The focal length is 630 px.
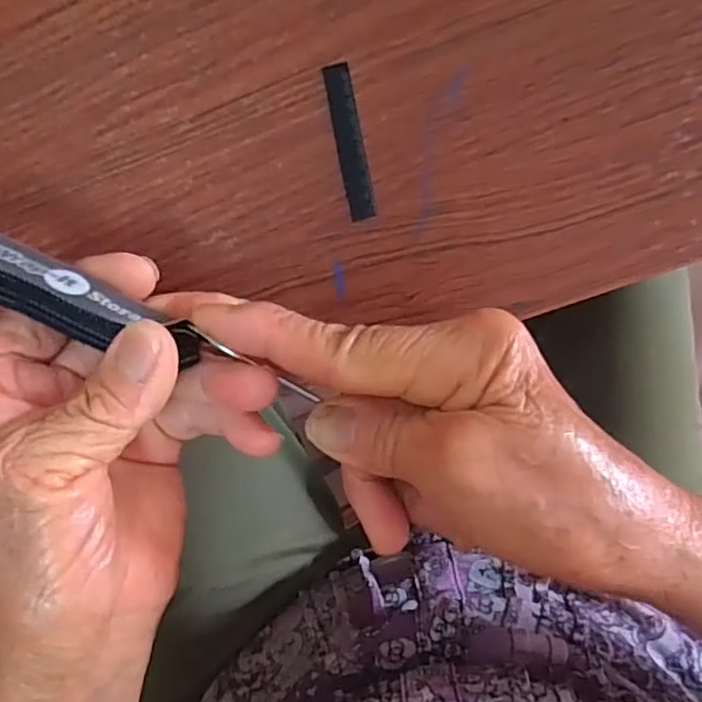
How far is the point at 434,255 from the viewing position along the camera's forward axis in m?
0.241

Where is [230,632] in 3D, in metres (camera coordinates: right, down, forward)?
(-0.066, 0.155, 0.337)

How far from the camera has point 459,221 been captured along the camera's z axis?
0.787ft

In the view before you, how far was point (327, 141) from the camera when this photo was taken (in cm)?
23.8

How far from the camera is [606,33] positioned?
23.5cm

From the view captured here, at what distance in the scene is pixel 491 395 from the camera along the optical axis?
0.555ft

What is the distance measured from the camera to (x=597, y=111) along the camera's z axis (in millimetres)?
237

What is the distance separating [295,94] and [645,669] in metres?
0.295

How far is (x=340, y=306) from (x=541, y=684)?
16.5cm

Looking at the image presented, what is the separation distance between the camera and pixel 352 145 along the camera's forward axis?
0.780ft

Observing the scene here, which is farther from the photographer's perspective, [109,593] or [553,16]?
[553,16]

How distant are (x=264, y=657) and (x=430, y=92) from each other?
10.91 inches

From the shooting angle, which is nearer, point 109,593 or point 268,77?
point 109,593

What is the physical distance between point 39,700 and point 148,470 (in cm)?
7.5

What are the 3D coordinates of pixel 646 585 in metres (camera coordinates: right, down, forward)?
(0.082, 0.065, 0.174)

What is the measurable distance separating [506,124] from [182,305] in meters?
0.133

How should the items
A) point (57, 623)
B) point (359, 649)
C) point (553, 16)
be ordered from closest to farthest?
point (57, 623)
point (553, 16)
point (359, 649)

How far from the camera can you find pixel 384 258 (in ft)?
0.791

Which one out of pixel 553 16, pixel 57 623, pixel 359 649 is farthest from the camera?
pixel 359 649

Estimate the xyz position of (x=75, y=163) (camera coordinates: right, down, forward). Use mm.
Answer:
(-104, -70, 239)

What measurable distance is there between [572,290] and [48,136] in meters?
0.205

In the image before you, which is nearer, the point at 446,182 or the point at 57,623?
the point at 57,623

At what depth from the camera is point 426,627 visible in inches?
10.70
